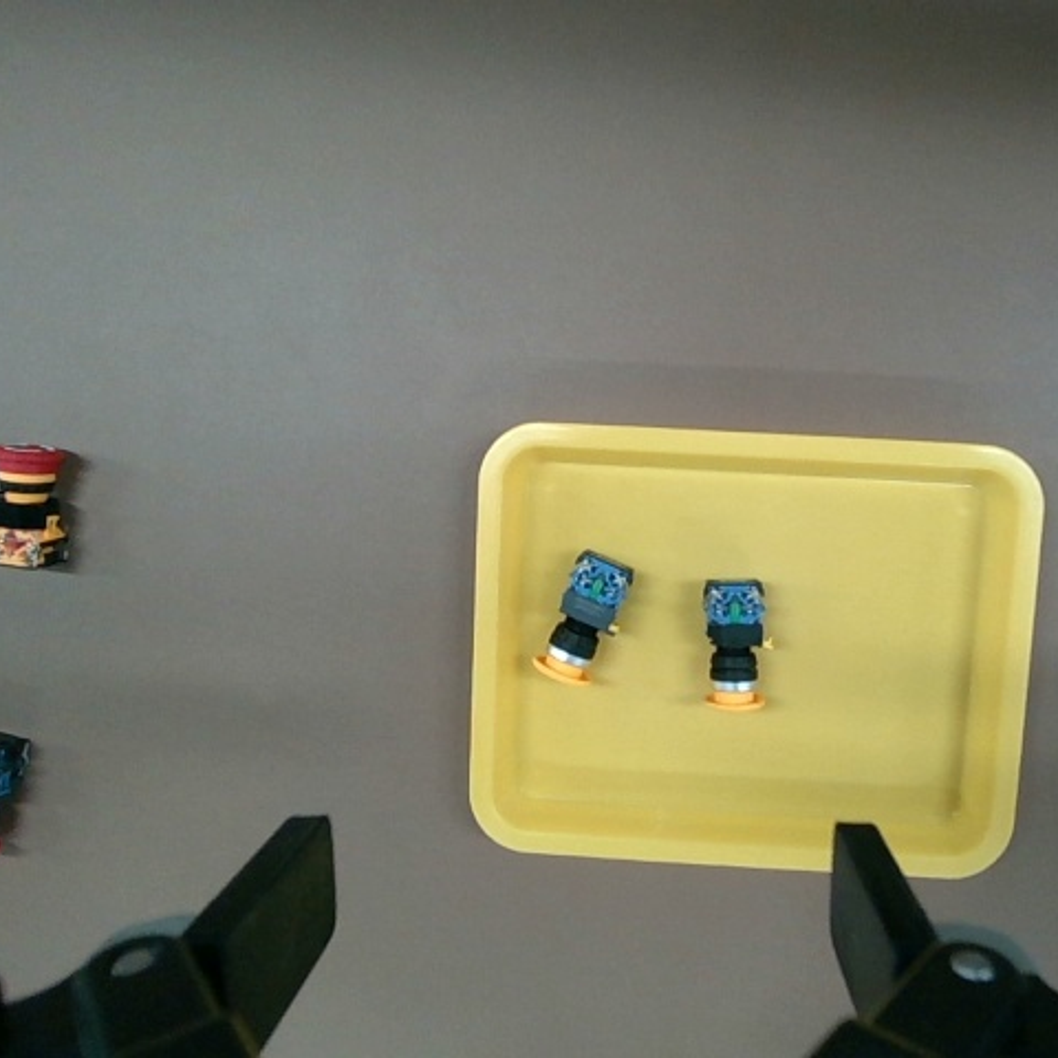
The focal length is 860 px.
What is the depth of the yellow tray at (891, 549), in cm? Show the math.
True size ≈ 33.1 cm
Opposite edges: (475, 634), (1027, 664)
Apparent size = √((1027 − 475)² + (664 − 634)²) = 553 px
Depth = focal length × true size ÷ apparent size = 860 × 33.1 ÷ 553 = 51.5 cm
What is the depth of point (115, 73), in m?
0.522
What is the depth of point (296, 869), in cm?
13.4
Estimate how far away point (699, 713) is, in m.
0.544
